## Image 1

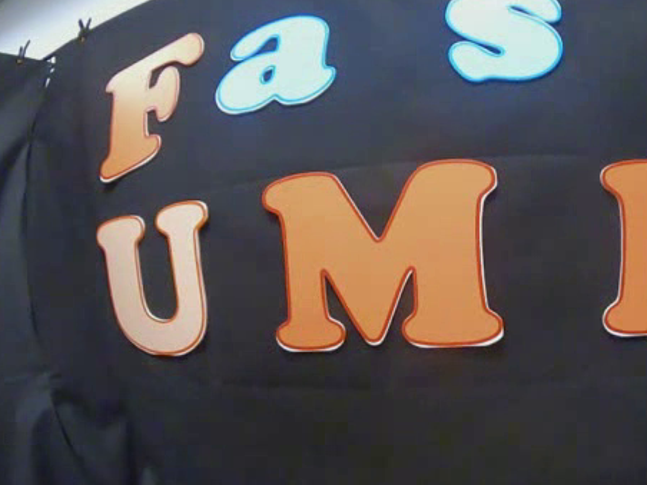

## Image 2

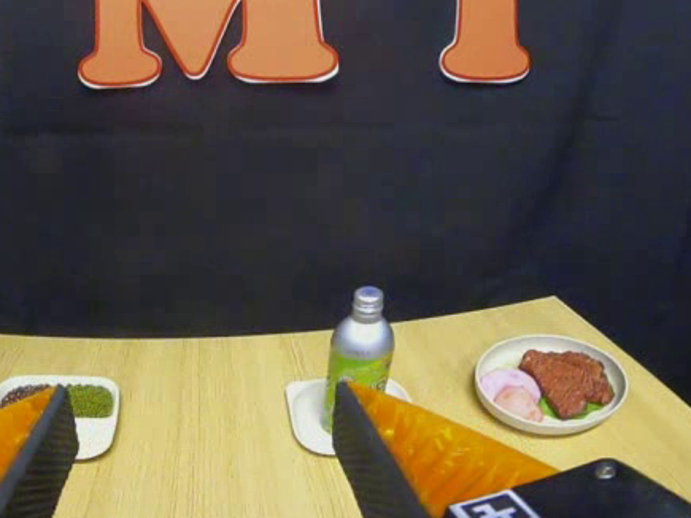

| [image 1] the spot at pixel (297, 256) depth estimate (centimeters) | 74.1 |
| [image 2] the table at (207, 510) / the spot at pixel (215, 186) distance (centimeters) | 48.9 |
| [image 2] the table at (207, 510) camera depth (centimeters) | 42.2 |
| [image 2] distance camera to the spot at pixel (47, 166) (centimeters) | 64.6 |
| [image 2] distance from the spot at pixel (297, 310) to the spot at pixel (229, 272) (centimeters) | 13.3 |
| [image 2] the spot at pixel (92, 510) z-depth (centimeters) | 39.7 |
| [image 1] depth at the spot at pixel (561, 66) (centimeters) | 61.8 |
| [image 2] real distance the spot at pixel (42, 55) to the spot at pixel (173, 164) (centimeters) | 26.3 |
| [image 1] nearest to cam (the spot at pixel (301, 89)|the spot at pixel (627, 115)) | spot at pixel (627, 115) |
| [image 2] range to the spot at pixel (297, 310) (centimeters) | 82.8 |
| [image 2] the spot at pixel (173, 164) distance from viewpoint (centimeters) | 68.1 |
